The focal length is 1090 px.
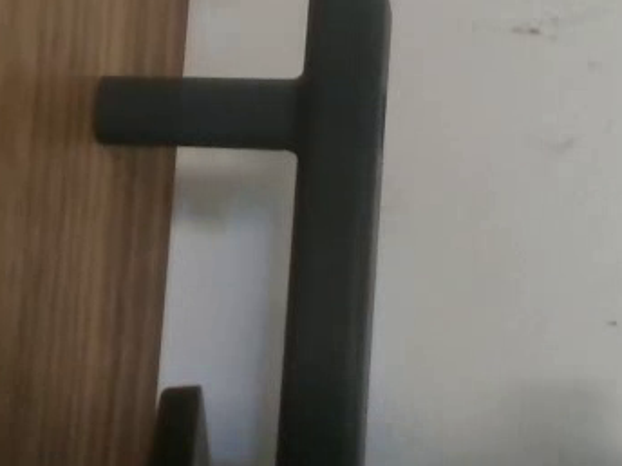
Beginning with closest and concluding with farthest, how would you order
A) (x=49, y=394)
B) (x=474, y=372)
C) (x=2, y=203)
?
(x=2, y=203), (x=49, y=394), (x=474, y=372)

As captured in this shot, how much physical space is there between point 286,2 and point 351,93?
8.1 centimetres

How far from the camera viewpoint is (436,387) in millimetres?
256

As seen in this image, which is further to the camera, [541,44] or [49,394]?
[541,44]

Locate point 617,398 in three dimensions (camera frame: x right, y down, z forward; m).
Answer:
(0.068, 0.037, 0.249)

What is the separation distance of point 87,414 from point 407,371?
0.259ft

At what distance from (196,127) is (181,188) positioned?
7.0cm

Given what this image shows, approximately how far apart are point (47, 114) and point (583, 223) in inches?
5.03

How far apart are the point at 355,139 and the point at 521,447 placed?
93 millimetres

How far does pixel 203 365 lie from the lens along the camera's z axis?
267 mm

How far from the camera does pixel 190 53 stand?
0.903 feet

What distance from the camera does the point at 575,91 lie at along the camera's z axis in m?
0.26

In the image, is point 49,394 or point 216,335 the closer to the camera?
point 49,394

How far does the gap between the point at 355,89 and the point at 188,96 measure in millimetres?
31

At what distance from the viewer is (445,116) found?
262 millimetres

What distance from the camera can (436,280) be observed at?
25.9 cm

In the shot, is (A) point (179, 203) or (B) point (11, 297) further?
(A) point (179, 203)

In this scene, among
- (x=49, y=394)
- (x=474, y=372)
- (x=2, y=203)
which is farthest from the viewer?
(x=474, y=372)

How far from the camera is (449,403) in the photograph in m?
0.26

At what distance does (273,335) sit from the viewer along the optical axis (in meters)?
0.27

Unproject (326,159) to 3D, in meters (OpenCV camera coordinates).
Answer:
(0.003, -0.013, 0.199)

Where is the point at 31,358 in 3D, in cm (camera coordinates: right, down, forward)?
(-4.8, 2.2, 18.7)

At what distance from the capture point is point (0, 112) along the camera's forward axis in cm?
16.9
